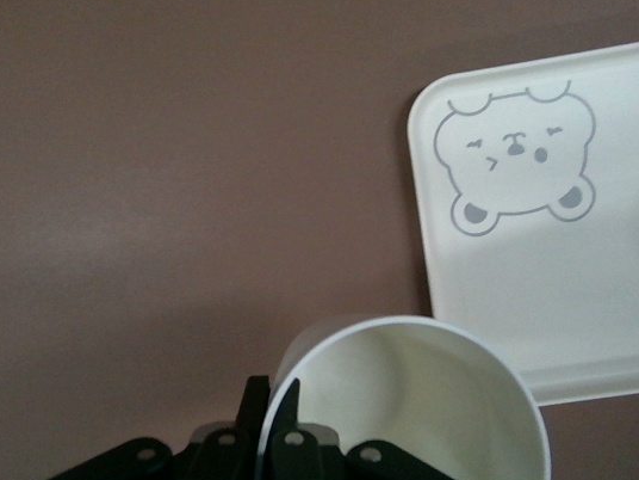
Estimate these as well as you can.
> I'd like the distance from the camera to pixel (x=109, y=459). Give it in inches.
4.2 inches
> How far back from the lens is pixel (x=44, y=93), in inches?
12.1 inches
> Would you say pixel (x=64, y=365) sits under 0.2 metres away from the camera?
No
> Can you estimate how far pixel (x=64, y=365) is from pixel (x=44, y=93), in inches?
7.5 inches
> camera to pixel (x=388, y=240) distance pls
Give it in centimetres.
31.2 centimetres
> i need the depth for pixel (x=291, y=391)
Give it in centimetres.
14.8 centimetres
